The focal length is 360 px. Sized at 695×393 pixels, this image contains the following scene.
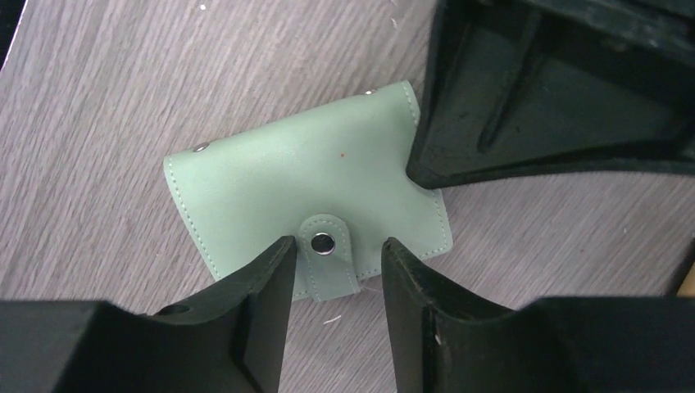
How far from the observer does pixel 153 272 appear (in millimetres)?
169

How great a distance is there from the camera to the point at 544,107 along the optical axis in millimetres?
94

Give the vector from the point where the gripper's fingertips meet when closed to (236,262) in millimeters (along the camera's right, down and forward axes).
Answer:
(-43, 9, 4)

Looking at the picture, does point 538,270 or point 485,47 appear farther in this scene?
point 538,270

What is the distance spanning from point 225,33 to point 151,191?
7.6cm

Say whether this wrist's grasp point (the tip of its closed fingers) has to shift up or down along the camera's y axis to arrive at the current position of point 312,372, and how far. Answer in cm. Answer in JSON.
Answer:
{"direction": "down", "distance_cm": 7.4}

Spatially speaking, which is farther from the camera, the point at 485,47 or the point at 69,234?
the point at 69,234

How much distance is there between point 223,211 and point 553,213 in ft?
0.494

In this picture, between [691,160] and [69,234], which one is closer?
[691,160]

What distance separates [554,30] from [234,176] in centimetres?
11.5

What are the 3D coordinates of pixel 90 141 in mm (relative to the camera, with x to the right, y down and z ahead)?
(-108, -26, 150)

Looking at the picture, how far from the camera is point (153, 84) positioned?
5.70 inches

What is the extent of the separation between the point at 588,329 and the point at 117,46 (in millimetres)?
173

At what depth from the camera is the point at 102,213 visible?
0.523 ft

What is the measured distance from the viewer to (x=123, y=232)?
0.163 meters

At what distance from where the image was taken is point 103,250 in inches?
6.48

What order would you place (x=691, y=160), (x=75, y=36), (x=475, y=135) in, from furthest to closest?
(x=75, y=36) > (x=475, y=135) > (x=691, y=160)

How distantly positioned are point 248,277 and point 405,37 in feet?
0.365

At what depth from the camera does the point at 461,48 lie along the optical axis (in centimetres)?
10.3

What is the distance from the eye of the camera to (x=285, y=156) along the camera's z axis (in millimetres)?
142

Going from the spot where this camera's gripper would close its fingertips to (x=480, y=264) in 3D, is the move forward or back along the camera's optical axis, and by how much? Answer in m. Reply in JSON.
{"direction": "forward", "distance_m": 0.024}

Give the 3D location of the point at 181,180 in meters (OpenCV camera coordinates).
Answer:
(-0.065, -0.008, 0.143)

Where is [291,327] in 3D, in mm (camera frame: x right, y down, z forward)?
(-26, 64, 179)

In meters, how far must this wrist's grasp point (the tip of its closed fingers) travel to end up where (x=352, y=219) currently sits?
0.012

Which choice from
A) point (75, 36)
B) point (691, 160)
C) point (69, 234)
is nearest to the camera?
point (691, 160)

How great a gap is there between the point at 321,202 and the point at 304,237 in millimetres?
16

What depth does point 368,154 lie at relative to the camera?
0.471 ft
